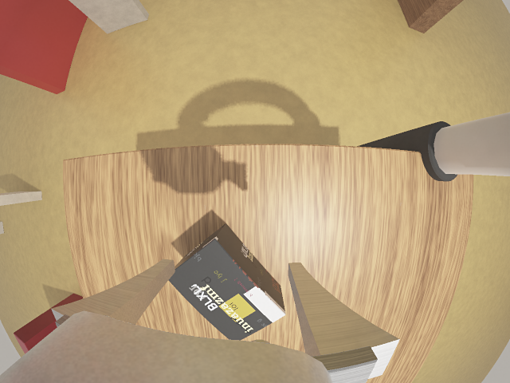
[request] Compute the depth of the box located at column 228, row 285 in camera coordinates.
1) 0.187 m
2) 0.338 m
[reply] 1)
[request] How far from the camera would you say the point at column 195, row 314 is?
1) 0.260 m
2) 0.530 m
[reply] 1)
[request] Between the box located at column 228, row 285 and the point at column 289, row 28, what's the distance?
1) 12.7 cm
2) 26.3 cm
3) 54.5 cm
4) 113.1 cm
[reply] 4)
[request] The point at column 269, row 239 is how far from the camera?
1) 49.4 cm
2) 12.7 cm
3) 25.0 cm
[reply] 3)
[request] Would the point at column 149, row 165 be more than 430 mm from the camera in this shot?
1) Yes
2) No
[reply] 2)
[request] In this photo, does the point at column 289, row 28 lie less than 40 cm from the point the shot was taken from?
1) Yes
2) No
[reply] 2)
